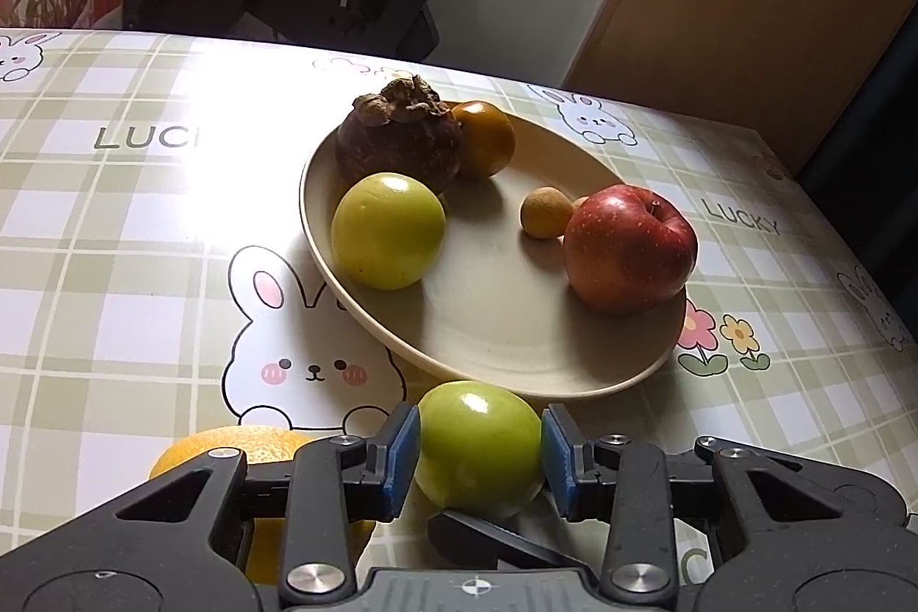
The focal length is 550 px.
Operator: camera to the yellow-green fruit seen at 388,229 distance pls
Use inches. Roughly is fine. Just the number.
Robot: 8
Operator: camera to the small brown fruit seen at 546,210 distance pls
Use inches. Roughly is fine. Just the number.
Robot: 11
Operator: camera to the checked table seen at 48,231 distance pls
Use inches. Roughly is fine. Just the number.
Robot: 8
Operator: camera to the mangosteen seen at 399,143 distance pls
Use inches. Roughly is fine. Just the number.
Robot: 9
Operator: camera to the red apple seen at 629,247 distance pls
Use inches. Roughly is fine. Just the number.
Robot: 9
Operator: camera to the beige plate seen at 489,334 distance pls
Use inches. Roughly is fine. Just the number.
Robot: 9
